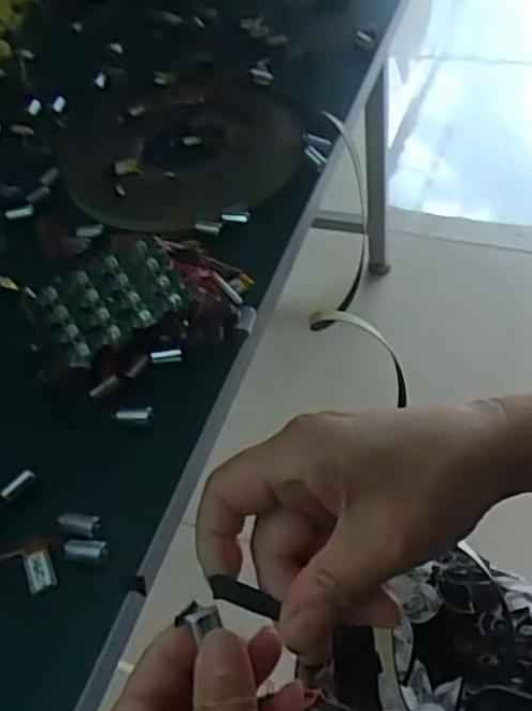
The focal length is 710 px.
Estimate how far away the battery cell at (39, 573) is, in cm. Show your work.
Edge pixels: (33, 547), (44, 591)
Physical span ≈ 2.2 cm
Apparent span = √((44 - 33)² + (591 - 547)²) = 45 px
Depth = focal length × physical span / apparent span = 710 × 2.2 / 45 = 34.7 cm
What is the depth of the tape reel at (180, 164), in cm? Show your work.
Edge pixels: (63, 181), (304, 128)
Physical span ≈ 20.0 cm
Apparent span = √((304 - 63)² + (181 - 128)²) = 247 px
Depth = focal length × physical span / apparent span = 710 × 20.0 / 247 = 57.5 cm
